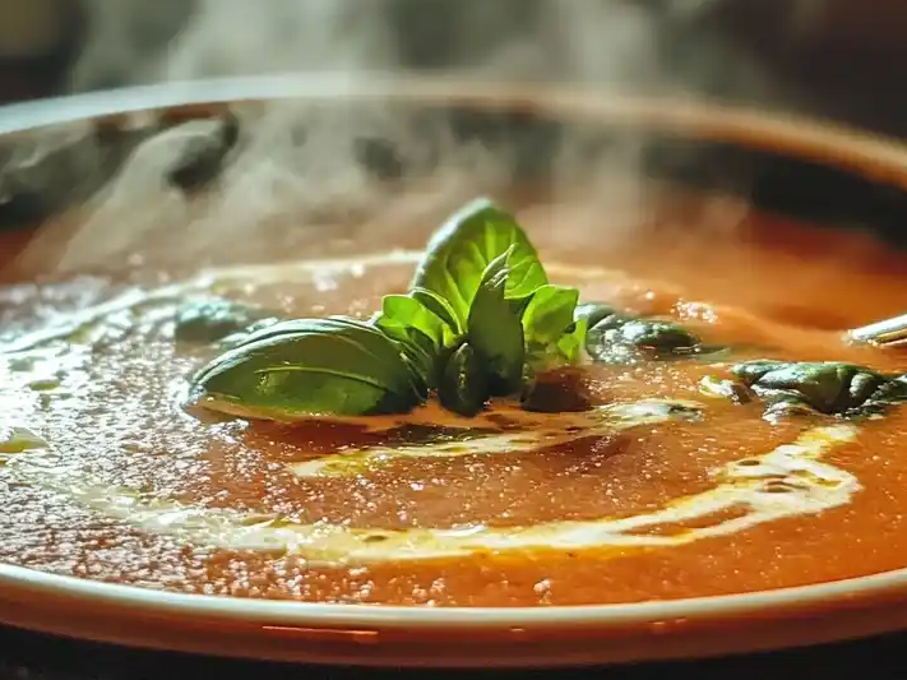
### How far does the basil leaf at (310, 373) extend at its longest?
2.7 cm

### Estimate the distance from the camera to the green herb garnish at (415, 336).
32.7 cm

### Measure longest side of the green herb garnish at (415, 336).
4.7 cm

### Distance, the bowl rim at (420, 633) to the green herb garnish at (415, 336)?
8.6 cm

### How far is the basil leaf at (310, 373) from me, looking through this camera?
31.8 cm

